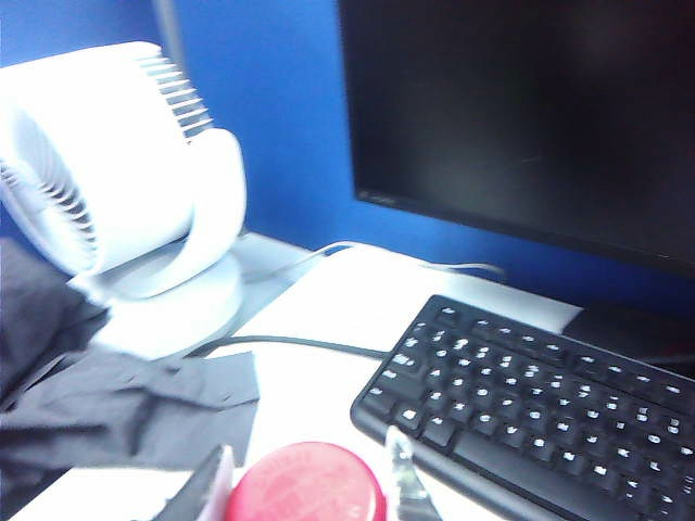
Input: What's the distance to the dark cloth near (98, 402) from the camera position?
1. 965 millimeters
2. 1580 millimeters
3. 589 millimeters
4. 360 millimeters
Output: 4. 360 millimeters
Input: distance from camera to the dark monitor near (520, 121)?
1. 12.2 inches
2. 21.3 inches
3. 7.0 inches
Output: 1. 12.2 inches
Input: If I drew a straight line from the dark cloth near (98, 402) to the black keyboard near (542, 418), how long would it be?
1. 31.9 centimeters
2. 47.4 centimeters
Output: 1. 31.9 centimeters
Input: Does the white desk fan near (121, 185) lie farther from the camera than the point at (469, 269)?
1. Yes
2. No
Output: 2. No
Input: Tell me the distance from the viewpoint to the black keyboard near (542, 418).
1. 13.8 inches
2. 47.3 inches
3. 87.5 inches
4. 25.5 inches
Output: 1. 13.8 inches
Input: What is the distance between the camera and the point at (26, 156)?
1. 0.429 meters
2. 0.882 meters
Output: 1. 0.429 meters
